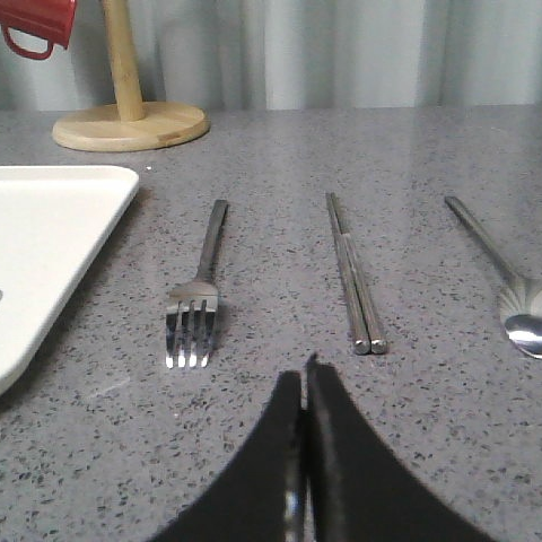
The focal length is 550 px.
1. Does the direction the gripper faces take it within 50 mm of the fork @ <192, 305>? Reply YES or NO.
NO
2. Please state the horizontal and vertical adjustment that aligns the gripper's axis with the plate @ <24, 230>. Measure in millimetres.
179 mm left, then 38 mm down
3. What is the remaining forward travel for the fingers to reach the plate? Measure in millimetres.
241 mm
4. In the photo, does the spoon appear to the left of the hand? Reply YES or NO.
NO
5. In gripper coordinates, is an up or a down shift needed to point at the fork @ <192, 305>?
down
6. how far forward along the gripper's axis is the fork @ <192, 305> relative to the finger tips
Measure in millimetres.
141 mm
